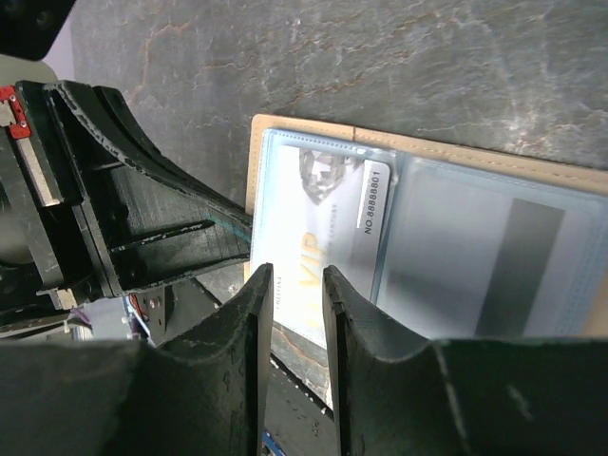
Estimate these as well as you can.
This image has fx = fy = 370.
camera depth of the surface at (292, 137) - 16.3 cm
nearer item, the surface at (174, 327) vs the surface at (59, 274) - the surface at (59, 274)
closest to lens, the surface at (284, 212) or the surface at (275, 381) - the surface at (284, 212)
measured distance the surface at (275, 381) to the surface at (59, 274) - 13.5 cm
